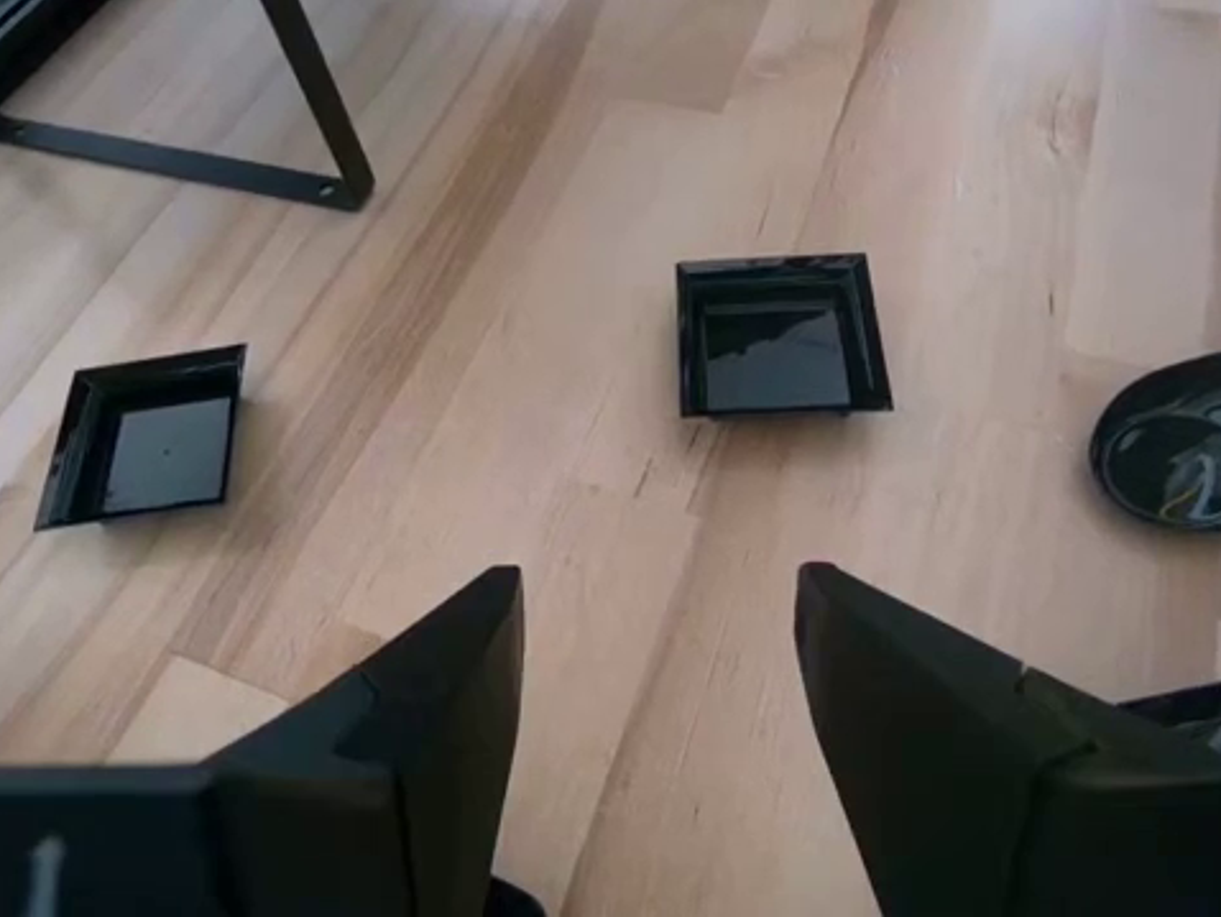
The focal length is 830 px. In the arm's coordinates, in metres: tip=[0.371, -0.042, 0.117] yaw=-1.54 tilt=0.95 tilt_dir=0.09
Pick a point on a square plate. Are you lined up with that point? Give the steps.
Square plate: at (782, 335)
Spot straight below the gripper: (668, 808)
Error right in the image ≈ 0.043 m
Error up in the image ≈ 0.143 m
Image right, in the arm's axes = (cos(yaw), sin(yaw)) = (cos(-1.54), sin(-1.54)) = (0.031, -1.000)
Image up, in the arm's axes = (-sin(yaw), cos(yaw)) = (1.000, 0.031)
Move = error right × image right + error up × image up = 0.043 × (0.031, -1.000) + 0.143 × (1.000, 0.031) = (0.144, -0.039) m
New position = tip + move = (0.371, -0.042) + (0.144, -0.039) = (0.515, -0.081) m
Length of the move = √(0.144² + (-0.039)²) = 0.149 m
Lined up (within 0.02 m)? 0.149 ≥ 0.02, so no
